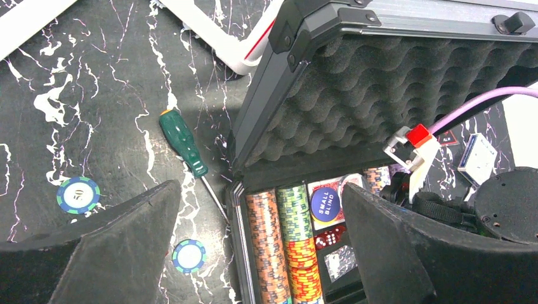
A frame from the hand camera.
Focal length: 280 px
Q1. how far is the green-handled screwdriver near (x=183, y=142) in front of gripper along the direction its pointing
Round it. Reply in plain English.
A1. 0.13 m.

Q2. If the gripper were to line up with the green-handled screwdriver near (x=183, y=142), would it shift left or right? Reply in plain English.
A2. Confirmed: left.

